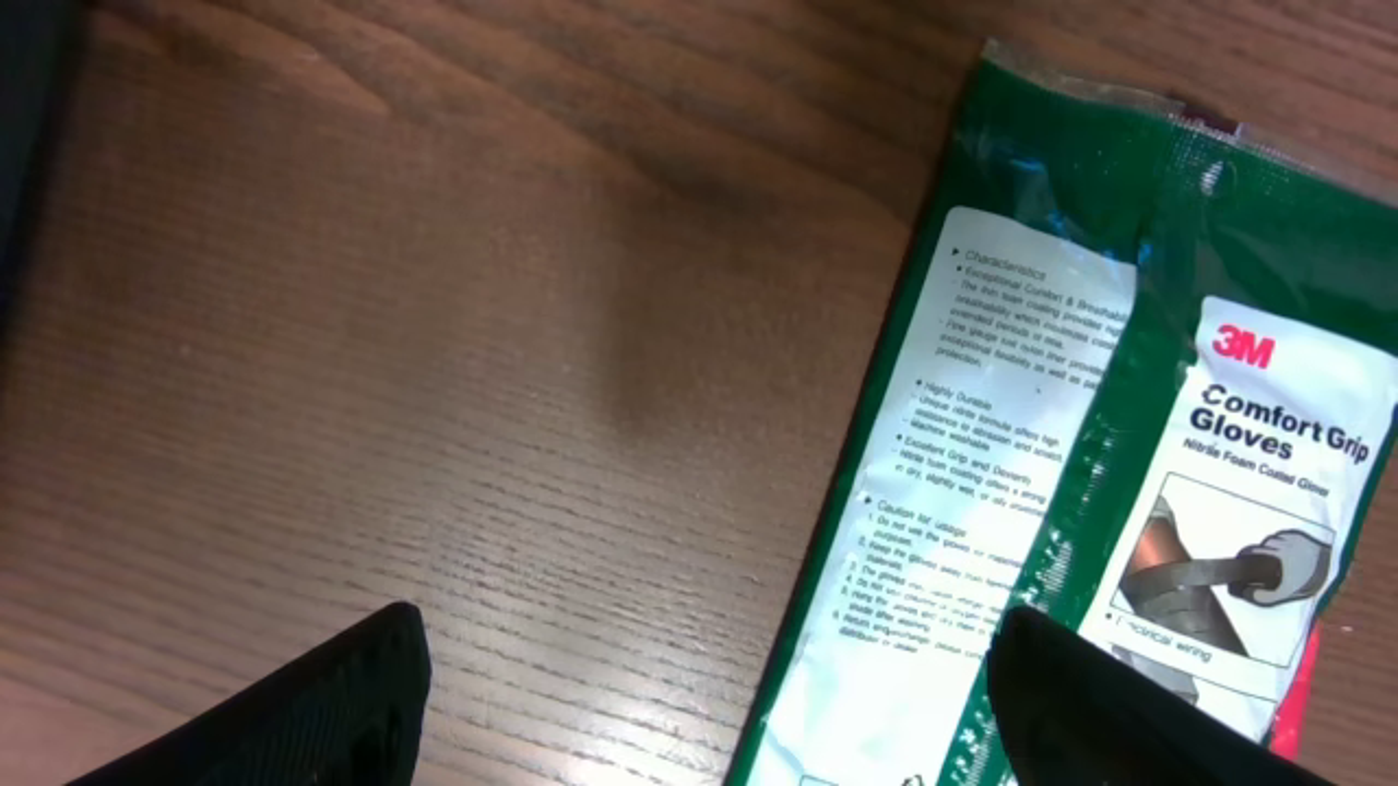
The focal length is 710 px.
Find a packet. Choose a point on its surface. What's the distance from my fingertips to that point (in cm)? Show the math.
Where the fingertips would meet: at (697, 644), depth ≈ 9.5 cm
Packet: at (1119, 444), depth ≈ 18.0 cm
Forward = object depth - fingertip depth = 18.0 - 9.5 = 8.5 cm
Right of the fingertips ≈ 10.7 cm
Down from the fingertips ≈ -2.1 cm
Distance = √(forward² + right² + down²) = √(8.5² + 10.7² + (-2.1)²) = 13.8 cm
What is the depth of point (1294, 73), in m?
0.191
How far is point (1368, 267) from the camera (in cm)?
18.0
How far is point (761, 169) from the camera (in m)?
0.190
